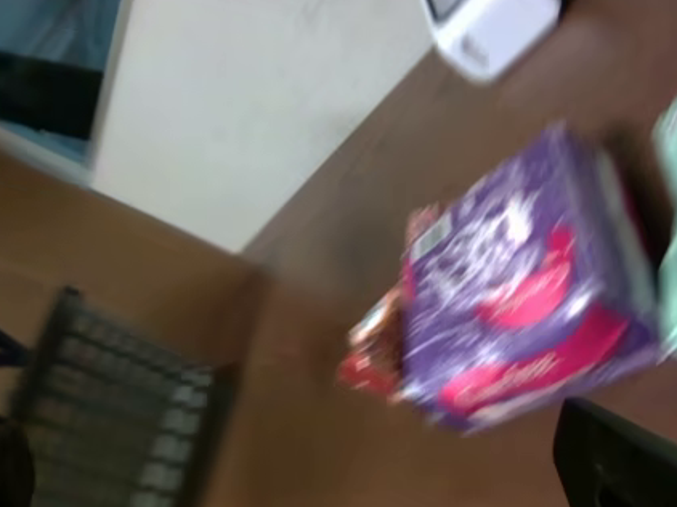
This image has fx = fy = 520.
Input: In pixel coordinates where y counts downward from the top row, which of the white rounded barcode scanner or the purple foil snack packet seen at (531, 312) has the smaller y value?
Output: the white rounded barcode scanner
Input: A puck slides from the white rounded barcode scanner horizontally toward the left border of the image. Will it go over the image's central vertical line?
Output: yes
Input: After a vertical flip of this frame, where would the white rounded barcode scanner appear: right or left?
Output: right
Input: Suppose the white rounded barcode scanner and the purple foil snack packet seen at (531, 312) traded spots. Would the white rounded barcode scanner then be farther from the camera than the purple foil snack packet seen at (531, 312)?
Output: no
